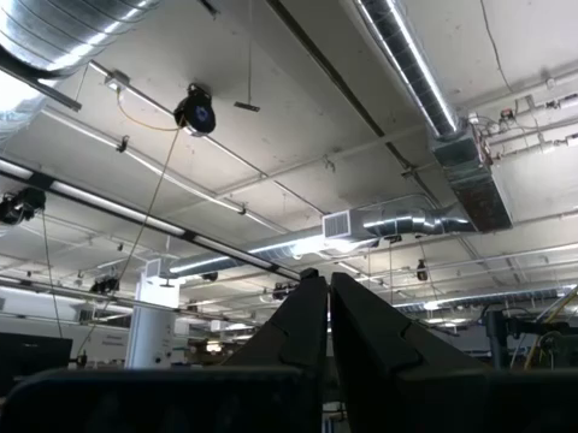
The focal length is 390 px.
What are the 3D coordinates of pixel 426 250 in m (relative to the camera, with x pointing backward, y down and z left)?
(-4.355, 0.386, -1.550)

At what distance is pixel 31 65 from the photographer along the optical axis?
1.703 meters

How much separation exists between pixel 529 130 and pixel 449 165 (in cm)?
62.0

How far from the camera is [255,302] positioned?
203.56 inches

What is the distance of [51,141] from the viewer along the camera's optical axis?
2.740 m

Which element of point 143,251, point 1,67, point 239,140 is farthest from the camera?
point 143,251

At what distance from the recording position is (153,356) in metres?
4.697

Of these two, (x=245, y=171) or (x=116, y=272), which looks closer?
(x=245, y=171)

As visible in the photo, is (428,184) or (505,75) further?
(428,184)

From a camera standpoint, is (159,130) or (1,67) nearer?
(1,67)

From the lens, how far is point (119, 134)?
270.1cm

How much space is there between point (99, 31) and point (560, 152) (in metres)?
3.043

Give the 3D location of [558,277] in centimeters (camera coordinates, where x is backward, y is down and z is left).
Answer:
(-474.1, 75.4, -333.5)

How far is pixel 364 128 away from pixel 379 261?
2.317 metres

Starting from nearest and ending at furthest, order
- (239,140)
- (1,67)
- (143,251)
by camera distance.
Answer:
(1,67) → (239,140) → (143,251)

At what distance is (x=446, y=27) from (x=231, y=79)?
119.2 centimetres

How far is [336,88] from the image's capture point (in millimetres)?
2362

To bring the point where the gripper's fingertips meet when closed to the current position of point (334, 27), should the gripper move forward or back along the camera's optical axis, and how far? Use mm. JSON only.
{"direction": "forward", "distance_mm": 1887}

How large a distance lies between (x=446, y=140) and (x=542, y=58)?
2.153 feet

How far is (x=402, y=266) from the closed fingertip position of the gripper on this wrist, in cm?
483.7

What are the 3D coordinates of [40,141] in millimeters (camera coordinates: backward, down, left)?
(-2737, -527, 1742)

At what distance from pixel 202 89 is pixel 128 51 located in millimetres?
446

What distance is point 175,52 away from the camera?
2.120 metres

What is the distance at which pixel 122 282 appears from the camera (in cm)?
499.9

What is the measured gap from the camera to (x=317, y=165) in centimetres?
305.9

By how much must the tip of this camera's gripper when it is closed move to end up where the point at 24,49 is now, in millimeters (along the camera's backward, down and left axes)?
(-1510, -711, 1106)

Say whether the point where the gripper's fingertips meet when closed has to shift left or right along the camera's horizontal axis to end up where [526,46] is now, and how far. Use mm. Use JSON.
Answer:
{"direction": "right", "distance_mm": 1274}
